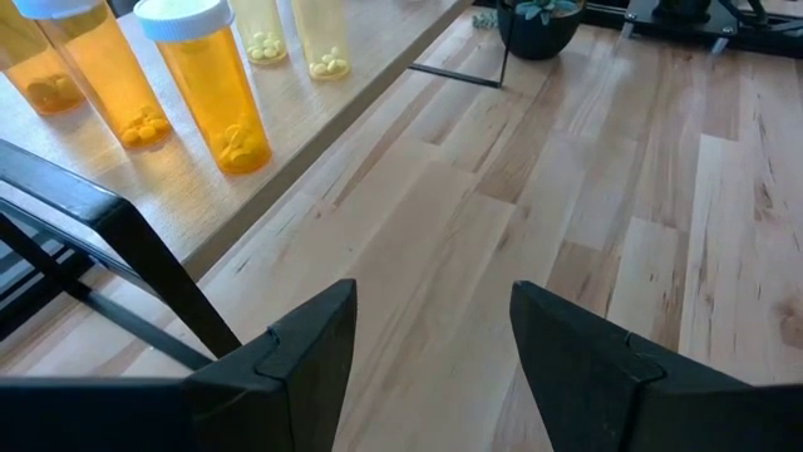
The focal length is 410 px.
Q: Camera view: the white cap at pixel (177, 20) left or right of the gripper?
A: Left, no doubt.
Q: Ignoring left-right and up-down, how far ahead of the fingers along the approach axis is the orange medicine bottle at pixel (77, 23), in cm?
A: It's 6.9 cm.
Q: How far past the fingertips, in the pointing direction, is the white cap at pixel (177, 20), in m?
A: About 0.050 m.
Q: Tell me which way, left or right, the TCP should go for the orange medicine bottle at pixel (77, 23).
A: Easy: left.
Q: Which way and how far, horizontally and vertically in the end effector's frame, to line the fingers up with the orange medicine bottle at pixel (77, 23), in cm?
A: Shift 13.1 cm left and 7.6 cm up.
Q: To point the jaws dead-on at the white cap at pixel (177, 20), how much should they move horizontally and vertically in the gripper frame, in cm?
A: It's 8.4 cm left and 7.5 cm up.
